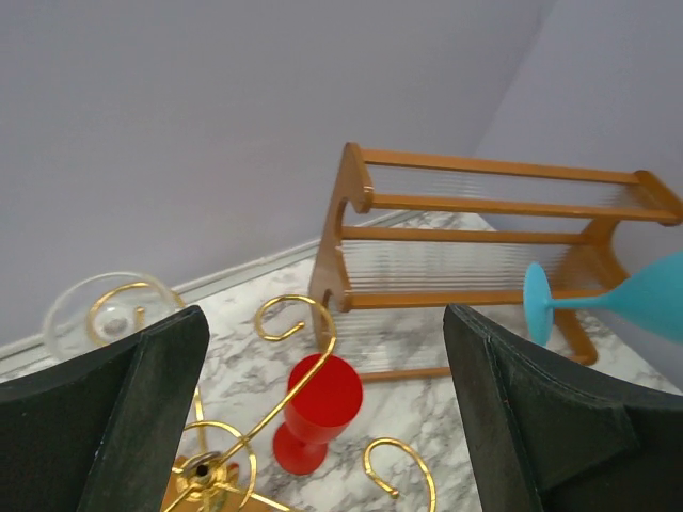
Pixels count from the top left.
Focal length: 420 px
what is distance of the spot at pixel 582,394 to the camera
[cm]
7 centimetres
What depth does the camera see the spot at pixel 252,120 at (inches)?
22 inches
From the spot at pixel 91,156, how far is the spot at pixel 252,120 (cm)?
20 centimetres
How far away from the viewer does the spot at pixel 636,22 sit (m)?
0.68 metres
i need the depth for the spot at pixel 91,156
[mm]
456 millimetres
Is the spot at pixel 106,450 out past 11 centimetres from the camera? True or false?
false
